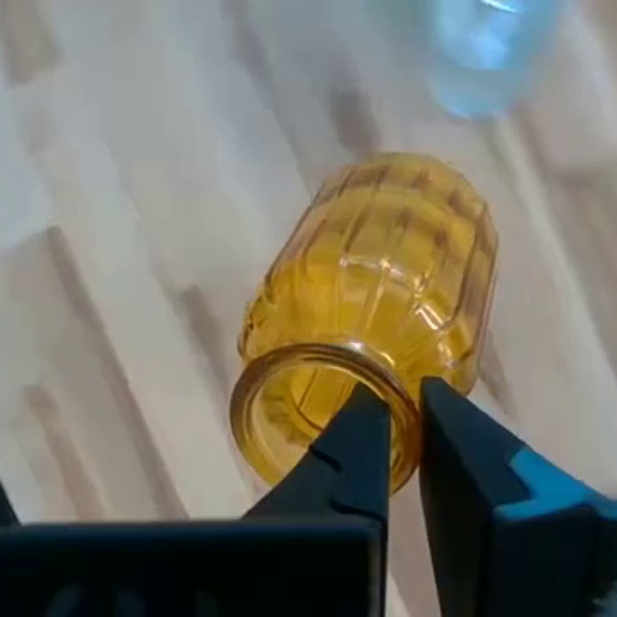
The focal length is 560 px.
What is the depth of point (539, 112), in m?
0.24
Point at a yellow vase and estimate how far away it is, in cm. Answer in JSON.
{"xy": [369, 307], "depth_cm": 10.9}
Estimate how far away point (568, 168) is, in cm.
24.3
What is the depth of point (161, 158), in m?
0.27
